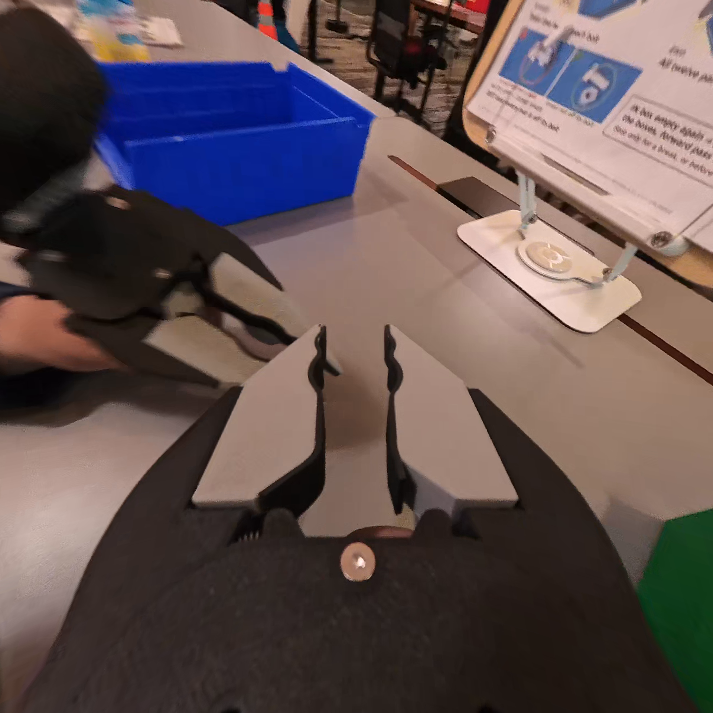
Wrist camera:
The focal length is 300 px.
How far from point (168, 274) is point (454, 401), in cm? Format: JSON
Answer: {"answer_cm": 15.4}
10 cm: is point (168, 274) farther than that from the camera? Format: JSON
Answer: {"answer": true}
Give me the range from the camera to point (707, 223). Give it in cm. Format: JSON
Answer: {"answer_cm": 22.5}
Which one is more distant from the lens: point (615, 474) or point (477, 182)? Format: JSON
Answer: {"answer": "point (477, 182)"}
